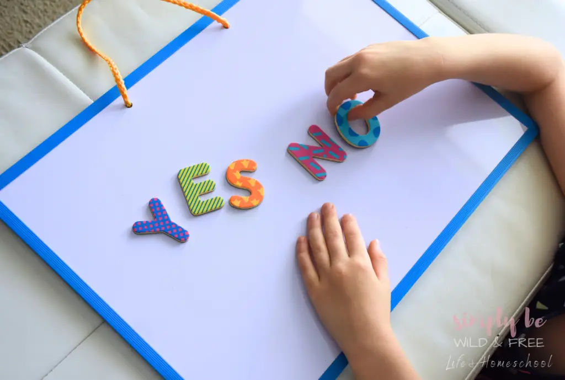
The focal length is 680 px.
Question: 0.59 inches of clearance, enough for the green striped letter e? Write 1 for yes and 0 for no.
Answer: 0

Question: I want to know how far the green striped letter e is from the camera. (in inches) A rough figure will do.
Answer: 20

